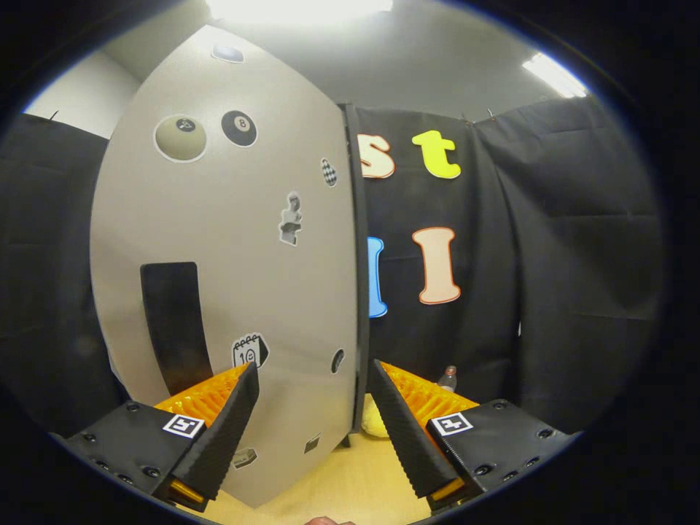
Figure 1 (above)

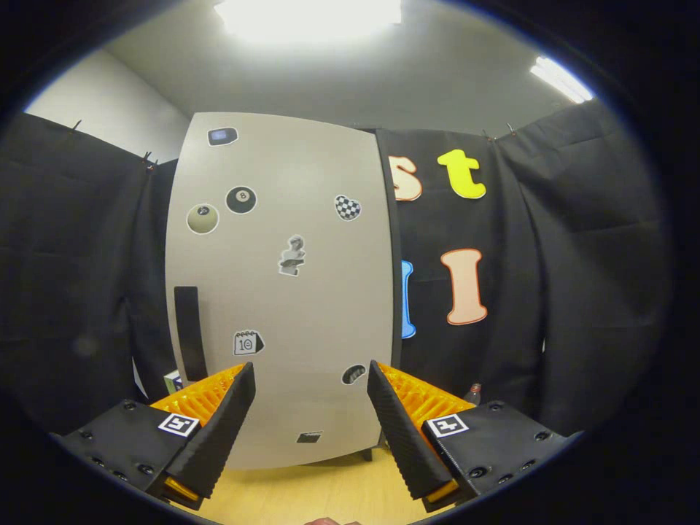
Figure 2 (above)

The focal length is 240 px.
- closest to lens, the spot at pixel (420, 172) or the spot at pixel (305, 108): spot at pixel (420, 172)
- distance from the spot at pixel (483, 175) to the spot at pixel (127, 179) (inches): 62
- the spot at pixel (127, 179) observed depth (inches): 25
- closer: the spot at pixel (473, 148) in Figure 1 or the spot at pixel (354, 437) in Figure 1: spot at pixel (354, 437) in Figure 1
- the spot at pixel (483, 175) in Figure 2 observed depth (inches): 34
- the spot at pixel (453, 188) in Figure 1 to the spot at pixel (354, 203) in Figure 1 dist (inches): 25
